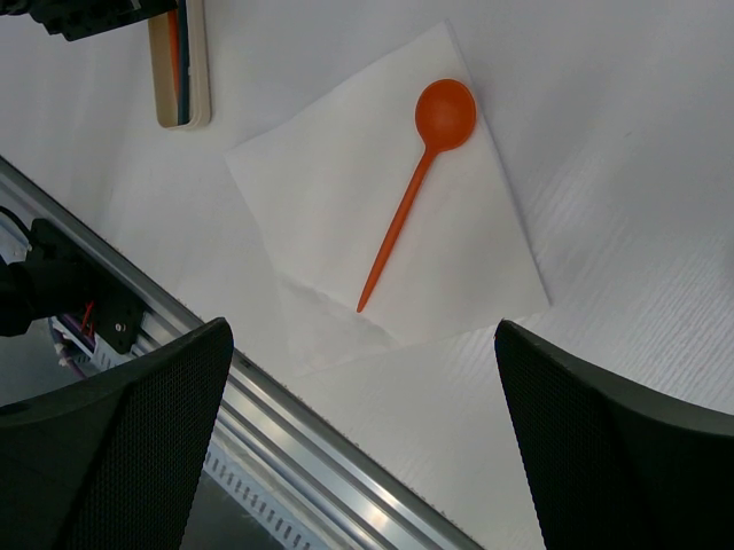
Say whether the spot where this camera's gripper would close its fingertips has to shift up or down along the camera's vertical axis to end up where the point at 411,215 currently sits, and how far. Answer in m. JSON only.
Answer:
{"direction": "up", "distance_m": 0.060}

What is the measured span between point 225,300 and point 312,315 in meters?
0.097

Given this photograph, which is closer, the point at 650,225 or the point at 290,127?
the point at 650,225

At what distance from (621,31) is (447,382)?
0.802 ft

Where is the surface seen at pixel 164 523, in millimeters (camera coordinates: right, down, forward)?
(-46, 56, 101)

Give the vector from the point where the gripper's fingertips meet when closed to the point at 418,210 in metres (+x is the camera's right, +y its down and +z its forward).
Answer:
(0.038, -0.063, 0.168)

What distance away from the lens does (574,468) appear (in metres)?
0.093

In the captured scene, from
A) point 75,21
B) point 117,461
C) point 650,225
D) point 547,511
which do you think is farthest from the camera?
point 75,21

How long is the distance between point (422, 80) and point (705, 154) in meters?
0.172

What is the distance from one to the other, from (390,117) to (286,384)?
0.241m

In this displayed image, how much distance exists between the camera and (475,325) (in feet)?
1.019

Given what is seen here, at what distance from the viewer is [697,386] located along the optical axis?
25.8 centimetres

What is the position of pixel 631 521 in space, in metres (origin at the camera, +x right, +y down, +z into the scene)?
(0.043, 0.041, 0.073)

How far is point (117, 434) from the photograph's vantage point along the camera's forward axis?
8.2 cm

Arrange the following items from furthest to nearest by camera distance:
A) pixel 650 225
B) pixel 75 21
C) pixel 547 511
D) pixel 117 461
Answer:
1. pixel 75 21
2. pixel 650 225
3. pixel 547 511
4. pixel 117 461

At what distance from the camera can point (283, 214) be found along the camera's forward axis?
37.1 centimetres

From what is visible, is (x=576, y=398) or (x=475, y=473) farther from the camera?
(x=475, y=473)

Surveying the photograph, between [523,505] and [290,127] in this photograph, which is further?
[290,127]

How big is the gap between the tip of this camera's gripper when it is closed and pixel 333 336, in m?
0.220

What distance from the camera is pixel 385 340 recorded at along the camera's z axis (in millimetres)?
345

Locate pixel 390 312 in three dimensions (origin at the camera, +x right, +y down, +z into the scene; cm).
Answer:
(1.6, 2.8, 33.9)

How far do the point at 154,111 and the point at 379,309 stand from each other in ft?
0.951

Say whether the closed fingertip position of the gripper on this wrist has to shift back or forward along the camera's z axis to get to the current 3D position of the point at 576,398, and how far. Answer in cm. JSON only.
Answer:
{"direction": "back", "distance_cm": 5.8}

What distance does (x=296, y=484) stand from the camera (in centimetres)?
40.7

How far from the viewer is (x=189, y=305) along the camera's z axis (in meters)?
0.438

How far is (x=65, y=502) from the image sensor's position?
6.9 cm

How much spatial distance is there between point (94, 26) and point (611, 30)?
334mm
